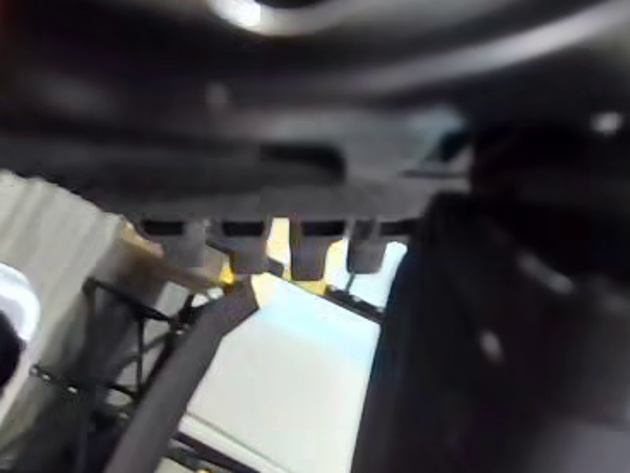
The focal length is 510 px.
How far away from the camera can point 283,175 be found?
6.0cm

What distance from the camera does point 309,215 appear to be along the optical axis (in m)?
0.079

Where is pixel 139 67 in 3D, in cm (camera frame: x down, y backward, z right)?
(-1.5, -4.7, -1.6)

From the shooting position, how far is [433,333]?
55 millimetres

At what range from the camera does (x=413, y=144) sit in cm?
5.4

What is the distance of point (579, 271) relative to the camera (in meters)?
0.046

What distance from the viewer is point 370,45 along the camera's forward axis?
4.6 cm

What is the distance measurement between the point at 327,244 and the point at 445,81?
2.54 inches

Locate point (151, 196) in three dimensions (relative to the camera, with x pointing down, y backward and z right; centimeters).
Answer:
(-0.5, -7.0, -2.2)

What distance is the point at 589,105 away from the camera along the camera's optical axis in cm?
5.1

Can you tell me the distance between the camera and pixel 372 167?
57mm

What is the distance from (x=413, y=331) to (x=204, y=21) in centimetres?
3.7

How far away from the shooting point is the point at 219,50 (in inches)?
1.83

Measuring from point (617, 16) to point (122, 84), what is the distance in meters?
0.041

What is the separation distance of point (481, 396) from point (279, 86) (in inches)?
1.37

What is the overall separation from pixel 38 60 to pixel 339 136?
2.8 cm

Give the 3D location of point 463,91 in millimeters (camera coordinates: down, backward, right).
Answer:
(-13, -49, 13)
